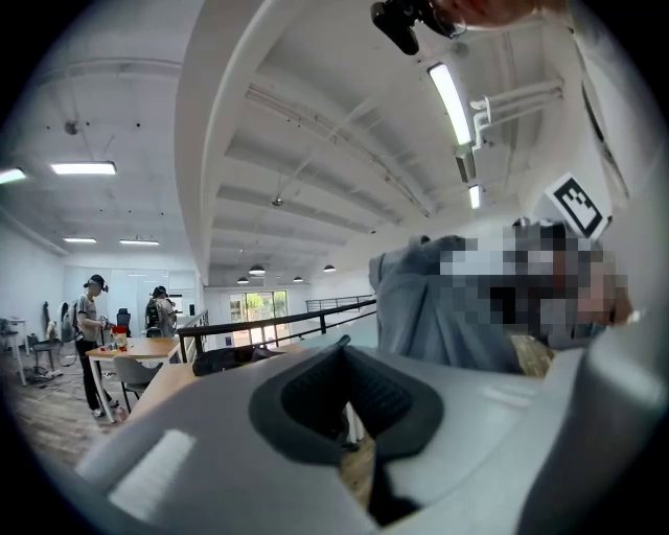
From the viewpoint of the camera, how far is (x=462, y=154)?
5.312 feet

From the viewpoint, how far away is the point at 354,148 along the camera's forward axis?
6.953 ft

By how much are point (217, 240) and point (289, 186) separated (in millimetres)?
3908

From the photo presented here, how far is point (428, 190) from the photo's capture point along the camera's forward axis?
3694 mm

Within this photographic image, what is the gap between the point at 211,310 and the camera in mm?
6106

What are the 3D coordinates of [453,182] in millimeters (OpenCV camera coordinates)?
(2917, -2134, 3189)

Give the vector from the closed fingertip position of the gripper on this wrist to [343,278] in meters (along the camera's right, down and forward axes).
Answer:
(0.230, 0.452, 6.459)

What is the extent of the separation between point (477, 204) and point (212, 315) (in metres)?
10.557

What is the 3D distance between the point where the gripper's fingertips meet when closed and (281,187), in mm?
3069

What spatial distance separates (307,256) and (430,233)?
5.157m

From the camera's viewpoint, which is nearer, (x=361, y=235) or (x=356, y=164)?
(x=356, y=164)

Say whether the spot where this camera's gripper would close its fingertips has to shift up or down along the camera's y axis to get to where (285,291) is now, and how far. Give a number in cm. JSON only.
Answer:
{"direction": "down", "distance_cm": 113.8}

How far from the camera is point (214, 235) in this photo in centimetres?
470.4

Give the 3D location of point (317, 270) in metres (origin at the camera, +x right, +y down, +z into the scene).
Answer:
(-1.004, 0.180, 7.679)

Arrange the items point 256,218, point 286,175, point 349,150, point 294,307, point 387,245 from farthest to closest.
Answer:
point 294,307 → point 387,245 → point 256,218 → point 286,175 → point 349,150

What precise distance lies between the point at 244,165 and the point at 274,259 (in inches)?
201.55

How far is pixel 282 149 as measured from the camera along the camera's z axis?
229.6cm

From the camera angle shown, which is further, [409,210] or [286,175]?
[409,210]

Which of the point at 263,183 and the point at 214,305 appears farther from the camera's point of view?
the point at 214,305

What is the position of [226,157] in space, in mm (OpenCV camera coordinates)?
(-1853, -1822, 1988)

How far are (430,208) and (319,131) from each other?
13.364 feet

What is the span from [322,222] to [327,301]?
349.7cm

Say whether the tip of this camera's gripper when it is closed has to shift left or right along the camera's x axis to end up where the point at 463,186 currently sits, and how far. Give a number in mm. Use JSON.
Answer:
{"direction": "right", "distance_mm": 3344}

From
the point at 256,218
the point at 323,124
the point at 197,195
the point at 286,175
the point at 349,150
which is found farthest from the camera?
the point at 256,218

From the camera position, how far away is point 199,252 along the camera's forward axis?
241.1 cm

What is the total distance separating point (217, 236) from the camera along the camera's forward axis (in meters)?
4.778

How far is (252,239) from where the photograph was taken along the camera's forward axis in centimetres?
543.1
